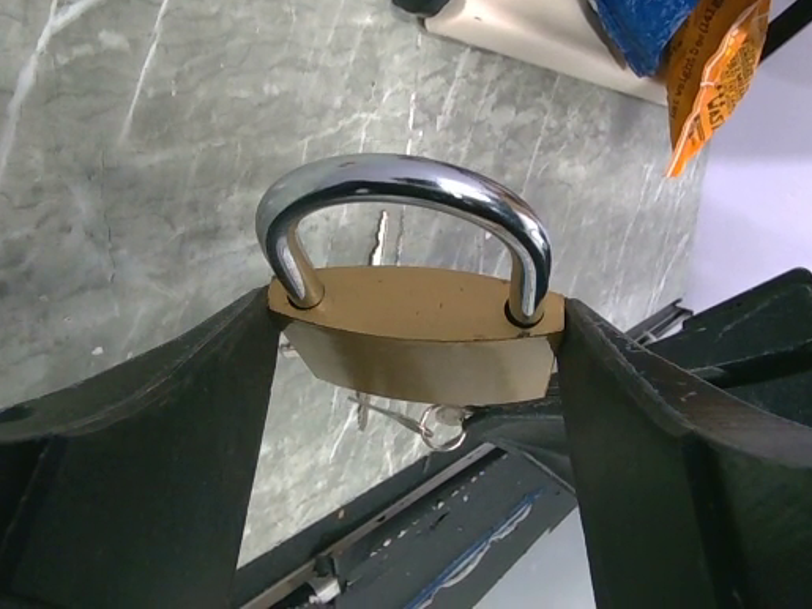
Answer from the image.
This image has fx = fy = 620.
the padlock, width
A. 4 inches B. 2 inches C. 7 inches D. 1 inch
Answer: B. 2 inches
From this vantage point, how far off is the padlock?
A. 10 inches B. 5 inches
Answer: B. 5 inches
